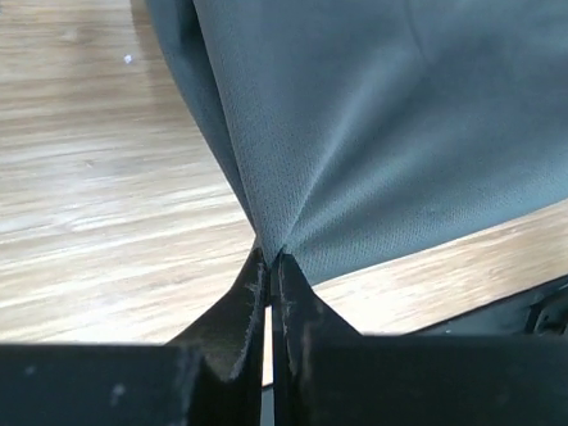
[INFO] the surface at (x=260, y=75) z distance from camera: 18 cm
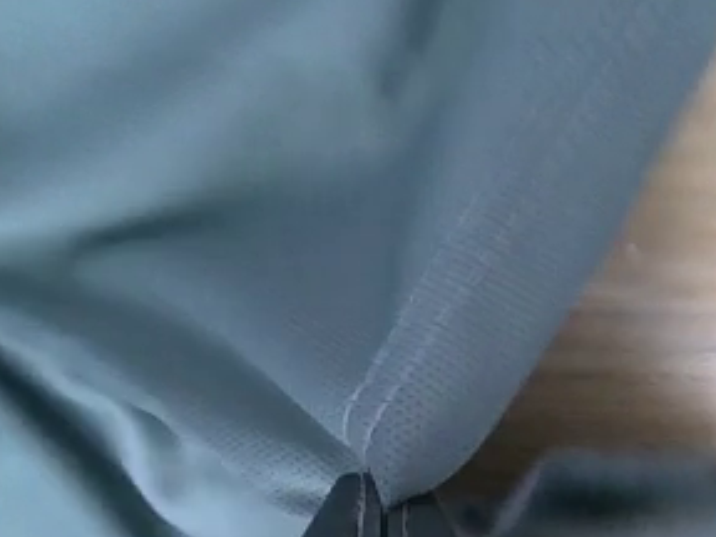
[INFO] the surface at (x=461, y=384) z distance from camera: 17 cm
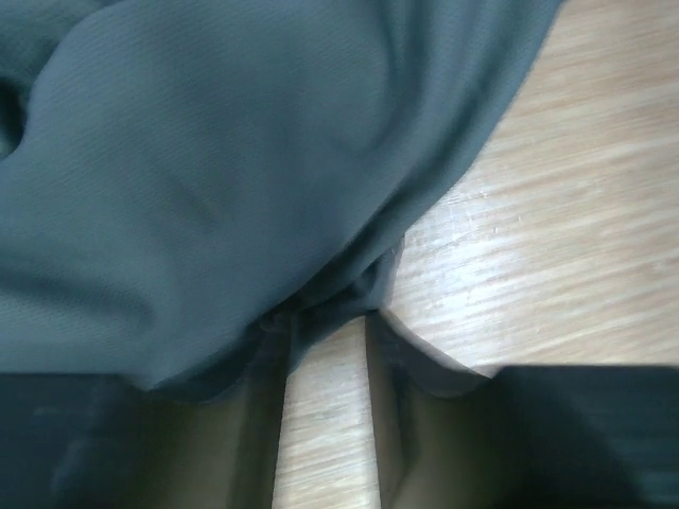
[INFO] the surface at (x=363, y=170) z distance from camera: 14 cm
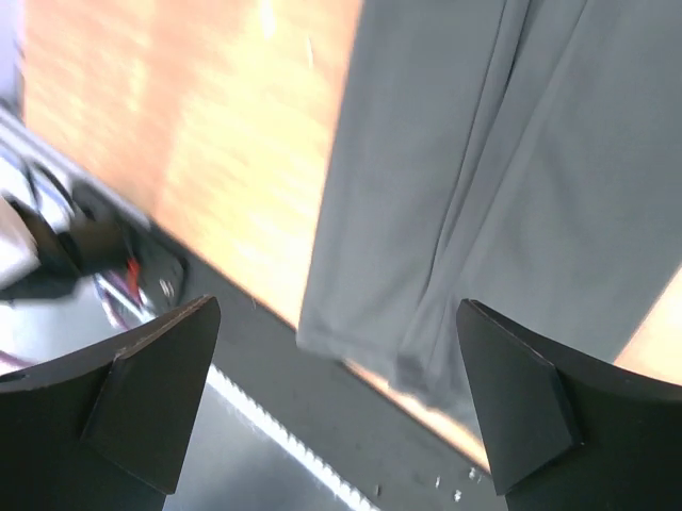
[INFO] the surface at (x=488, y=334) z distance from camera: 12 cm
